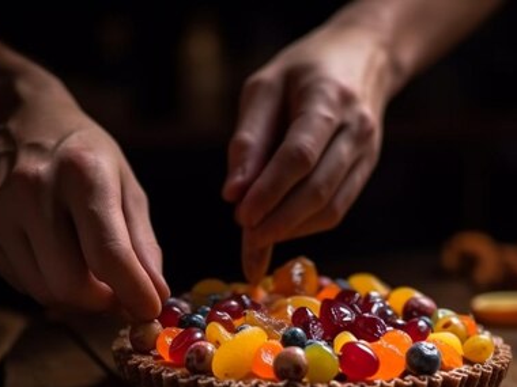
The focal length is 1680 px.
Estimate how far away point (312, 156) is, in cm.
112.6
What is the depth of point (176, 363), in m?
0.987
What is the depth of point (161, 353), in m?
1.000
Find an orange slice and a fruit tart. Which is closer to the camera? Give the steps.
Orange slice: pixel (514, 308), depth ≈ 122.2 cm
Fruit tart: pixel (310, 352), depth ≈ 93.7 cm
Compare the depths: 93.7 < 122.2
Closer to the camera: fruit tart
